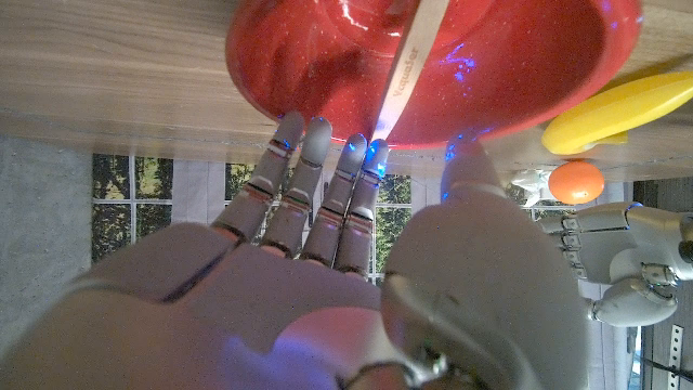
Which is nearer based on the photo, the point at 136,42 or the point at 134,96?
the point at 136,42

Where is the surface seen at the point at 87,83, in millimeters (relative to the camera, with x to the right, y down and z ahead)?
(-275, -115, 254)

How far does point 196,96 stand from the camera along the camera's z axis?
0.267 meters

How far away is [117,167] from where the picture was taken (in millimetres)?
710

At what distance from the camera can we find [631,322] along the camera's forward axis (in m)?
0.263

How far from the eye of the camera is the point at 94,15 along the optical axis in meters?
0.156

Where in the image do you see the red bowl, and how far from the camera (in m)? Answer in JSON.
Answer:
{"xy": [324, 60], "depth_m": 0.153}

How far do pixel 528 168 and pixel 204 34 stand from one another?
610 millimetres

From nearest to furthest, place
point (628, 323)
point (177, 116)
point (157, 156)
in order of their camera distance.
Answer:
point (628, 323)
point (177, 116)
point (157, 156)

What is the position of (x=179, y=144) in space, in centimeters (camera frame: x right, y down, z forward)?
(-36.2, -11.4, 51.1)

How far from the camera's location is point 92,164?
27.74 inches

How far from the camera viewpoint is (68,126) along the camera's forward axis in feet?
1.366

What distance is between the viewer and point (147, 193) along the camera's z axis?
71.4cm

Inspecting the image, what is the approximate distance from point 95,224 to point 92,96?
0.634 m

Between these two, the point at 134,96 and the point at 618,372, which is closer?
the point at 134,96

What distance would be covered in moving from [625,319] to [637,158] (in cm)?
29.3

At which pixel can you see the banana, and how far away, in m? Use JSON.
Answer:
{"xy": [617, 108], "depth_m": 0.191}

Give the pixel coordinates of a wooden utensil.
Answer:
(408, 74)

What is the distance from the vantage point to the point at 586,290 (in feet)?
2.464

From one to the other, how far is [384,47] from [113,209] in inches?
35.92
